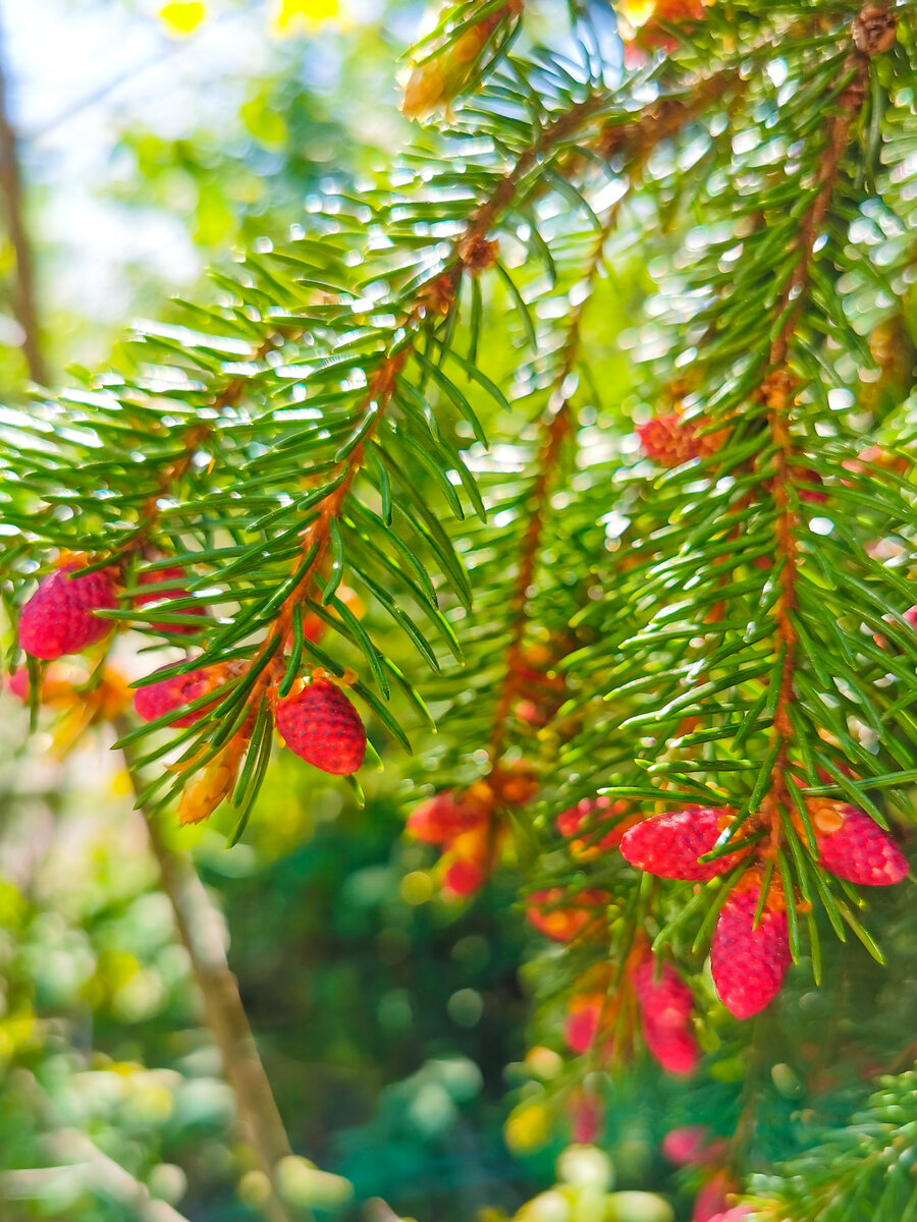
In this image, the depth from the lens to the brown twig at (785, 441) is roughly 19.7 cm.
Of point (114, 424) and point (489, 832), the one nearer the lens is point (114, 424).
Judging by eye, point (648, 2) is 23.4 cm from the camera.
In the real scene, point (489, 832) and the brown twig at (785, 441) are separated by 9.6 cm, point to point.
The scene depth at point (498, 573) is 25.3 cm.
